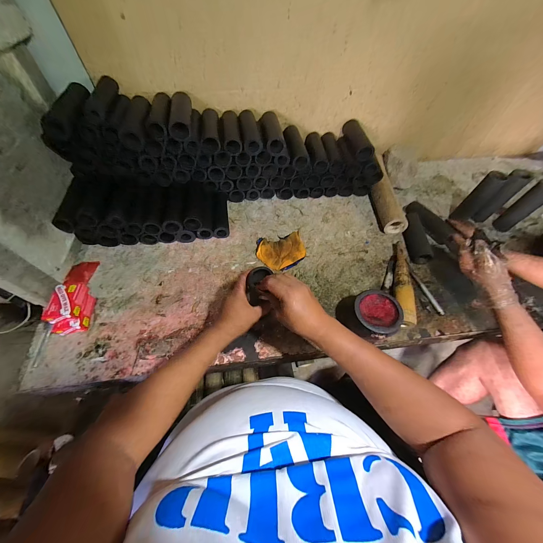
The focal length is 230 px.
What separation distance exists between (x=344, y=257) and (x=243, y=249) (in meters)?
0.318

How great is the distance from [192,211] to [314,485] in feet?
2.259

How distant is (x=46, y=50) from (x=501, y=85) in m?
1.422

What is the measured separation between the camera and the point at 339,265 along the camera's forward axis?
0.699 m

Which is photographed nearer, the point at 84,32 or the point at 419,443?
the point at 419,443

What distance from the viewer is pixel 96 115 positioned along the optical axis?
0.589m

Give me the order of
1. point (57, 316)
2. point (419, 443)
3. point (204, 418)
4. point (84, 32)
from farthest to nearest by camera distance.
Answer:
point (84, 32) > point (57, 316) > point (204, 418) > point (419, 443)

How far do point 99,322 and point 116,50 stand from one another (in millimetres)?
733

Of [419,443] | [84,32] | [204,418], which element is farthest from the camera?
[84,32]

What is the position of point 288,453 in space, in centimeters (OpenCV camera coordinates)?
(2.0, 22.0, 27.9)

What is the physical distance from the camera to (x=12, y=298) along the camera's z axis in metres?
0.525

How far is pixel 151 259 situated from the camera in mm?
703

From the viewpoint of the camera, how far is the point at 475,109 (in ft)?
2.837

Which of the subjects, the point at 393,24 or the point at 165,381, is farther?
the point at 393,24

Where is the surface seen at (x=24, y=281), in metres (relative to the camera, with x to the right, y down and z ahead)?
(-0.560, 0.023, 0.521)

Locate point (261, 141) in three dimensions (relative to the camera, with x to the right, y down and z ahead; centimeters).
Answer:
(-2.9, -37.6, 66.5)

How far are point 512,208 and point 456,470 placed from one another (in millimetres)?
906

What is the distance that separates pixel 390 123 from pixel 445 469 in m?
1.028

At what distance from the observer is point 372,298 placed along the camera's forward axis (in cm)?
54.6

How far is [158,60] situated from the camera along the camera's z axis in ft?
2.139

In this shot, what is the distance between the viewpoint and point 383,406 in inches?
13.23

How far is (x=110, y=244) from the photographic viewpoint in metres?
0.718

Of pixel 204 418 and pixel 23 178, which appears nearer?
pixel 204 418
